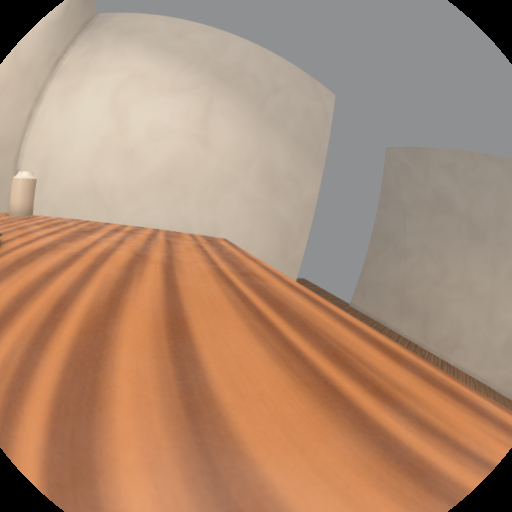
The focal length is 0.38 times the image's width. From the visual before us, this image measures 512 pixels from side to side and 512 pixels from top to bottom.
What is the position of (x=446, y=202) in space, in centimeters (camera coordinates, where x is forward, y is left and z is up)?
(153.5, -244.4, 68.6)

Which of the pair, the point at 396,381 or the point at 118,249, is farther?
the point at 118,249

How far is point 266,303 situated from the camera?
0.643 ft

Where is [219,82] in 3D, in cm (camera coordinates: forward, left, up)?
(104.5, 28.3, 134.4)

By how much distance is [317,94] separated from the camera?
1444 millimetres

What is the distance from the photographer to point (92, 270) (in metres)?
0.151

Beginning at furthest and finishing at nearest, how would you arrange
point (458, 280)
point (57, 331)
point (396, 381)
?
point (458, 280), point (396, 381), point (57, 331)

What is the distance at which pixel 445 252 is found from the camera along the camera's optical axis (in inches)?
61.61

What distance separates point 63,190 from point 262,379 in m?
1.560

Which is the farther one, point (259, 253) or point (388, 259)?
point (388, 259)

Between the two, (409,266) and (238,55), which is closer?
(238,55)

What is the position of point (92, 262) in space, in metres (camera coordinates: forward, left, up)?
(0.168, 0.191, -0.008)

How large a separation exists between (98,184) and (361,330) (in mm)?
1477

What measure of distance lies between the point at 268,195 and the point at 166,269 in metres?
1.434

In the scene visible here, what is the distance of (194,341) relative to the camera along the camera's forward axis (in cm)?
11.1

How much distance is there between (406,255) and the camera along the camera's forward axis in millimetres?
2067

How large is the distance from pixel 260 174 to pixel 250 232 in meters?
0.481

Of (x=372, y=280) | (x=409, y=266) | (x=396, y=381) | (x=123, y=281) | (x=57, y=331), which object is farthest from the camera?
(x=372, y=280)

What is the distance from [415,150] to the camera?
1.847m

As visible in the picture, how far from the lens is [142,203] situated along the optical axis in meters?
1.107

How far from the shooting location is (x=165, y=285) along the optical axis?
17.7 centimetres

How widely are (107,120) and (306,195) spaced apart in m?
1.782

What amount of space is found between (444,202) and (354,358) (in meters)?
2.863
